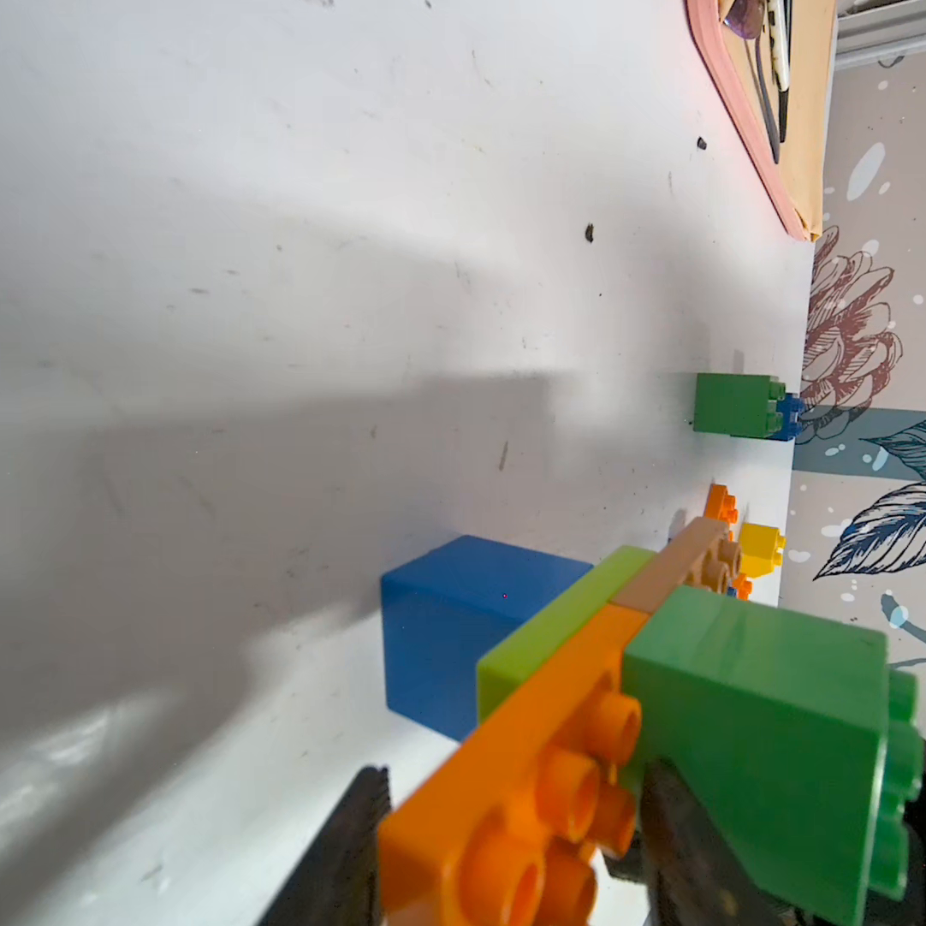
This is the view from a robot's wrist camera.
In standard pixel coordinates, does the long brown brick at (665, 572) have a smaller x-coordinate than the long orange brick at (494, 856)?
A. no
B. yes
A. no
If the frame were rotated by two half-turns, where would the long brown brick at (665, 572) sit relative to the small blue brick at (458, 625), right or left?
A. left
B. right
B. right
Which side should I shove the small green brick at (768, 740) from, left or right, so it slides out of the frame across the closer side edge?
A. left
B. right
A. left
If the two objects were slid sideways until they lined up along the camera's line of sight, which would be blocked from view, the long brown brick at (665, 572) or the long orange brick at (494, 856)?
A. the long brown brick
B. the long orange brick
A. the long brown brick
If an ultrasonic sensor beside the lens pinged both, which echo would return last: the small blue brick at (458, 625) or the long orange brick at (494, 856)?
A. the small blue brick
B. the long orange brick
A. the small blue brick
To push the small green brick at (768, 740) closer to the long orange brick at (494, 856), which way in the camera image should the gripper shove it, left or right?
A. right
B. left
B. left
